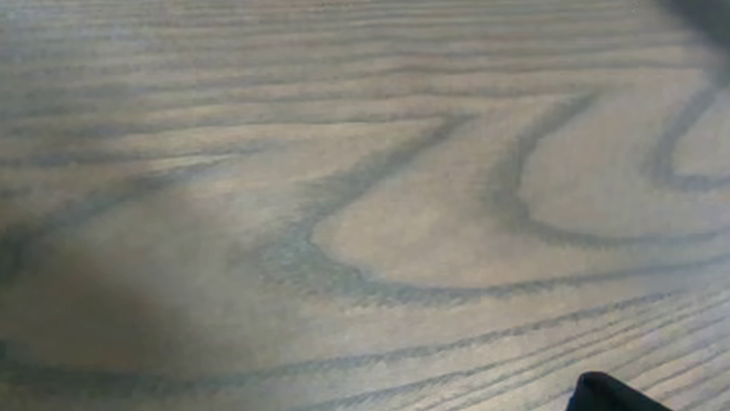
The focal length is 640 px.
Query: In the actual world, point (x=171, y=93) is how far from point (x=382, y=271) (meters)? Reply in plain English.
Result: My estimate is 0.099m.
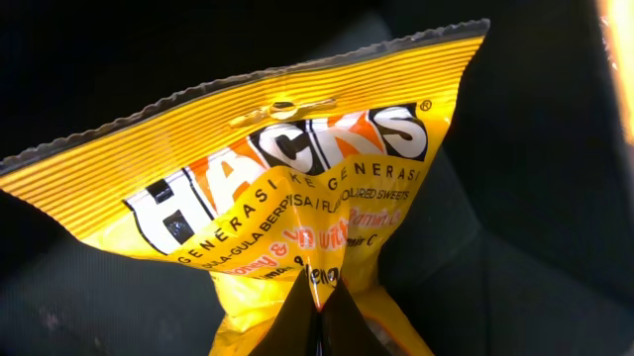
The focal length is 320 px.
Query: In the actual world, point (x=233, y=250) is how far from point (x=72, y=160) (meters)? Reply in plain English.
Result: My estimate is 0.042m.
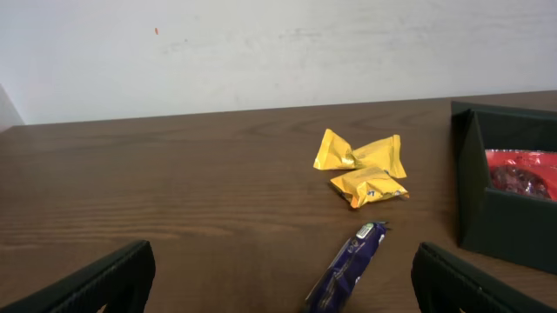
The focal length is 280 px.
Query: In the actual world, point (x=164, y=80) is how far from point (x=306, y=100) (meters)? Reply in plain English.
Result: My estimate is 0.298m.
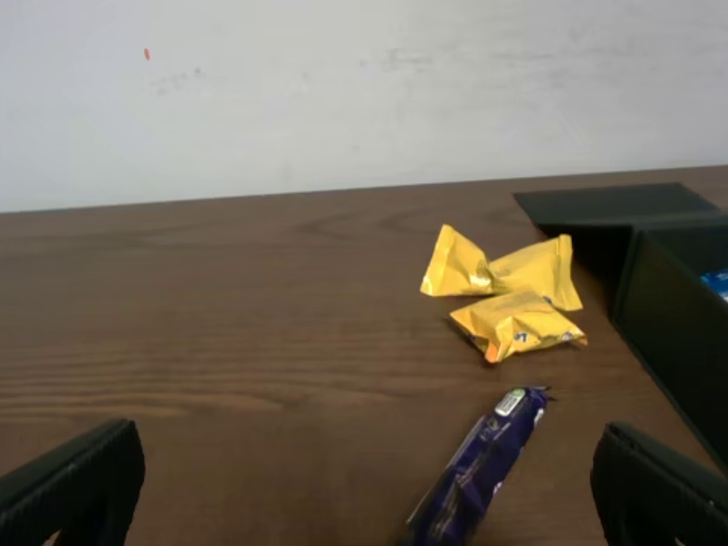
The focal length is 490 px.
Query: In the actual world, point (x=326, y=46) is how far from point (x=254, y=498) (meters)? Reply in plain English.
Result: My estimate is 0.465m.
